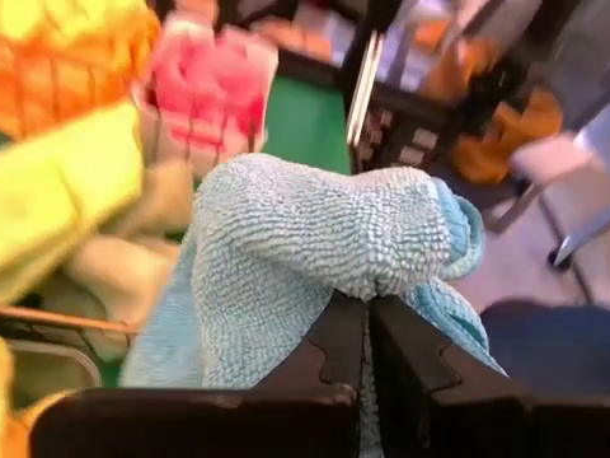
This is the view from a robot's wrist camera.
Roughly how much farther back than the point at (40, 178) is the point at (468, 152)?
Answer:
Relative to the camera, the point at (468, 152) is deeper than the point at (40, 178) by 86.4 centimeters.
Of the point at (117, 157) and the point at (311, 280), which has the smaller depth?
Answer:
Looking at the point at (117, 157) and the point at (311, 280), what sits nearer the lens is the point at (311, 280).
From where this photo was taken, how far away is the point at (95, 246)?
Answer:
From where the picture was taken, the point at (95, 246) is about 27.6 centimeters away.
is the point at (240, 370) further away than 19 centimeters from cam
Return a boolean.
Answer:
False
Could you estimate how far the point at (310, 271) is from the camera?
Answer:
The camera's distance to the point at (310, 271) comes out to 9.4 centimeters.
Please estimate how far the point at (468, 152) lies from the point at (311, 280).
Answer:
The distance separating the point at (468, 152) and the point at (311, 280) is roughly 116.1 centimeters.
Length of the straight line joining the point at (310, 271) and the point at (40, 178)?
Answer:
As the crow flies, the point at (310, 271) to the point at (40, 178) is 26.0 centimeters.
how far away is the point at (117, 157) from the point at (240, 370)
Answer:
The distance of the point at (240, 370) from the point at (117, 157) is about 25.4 centimeters.
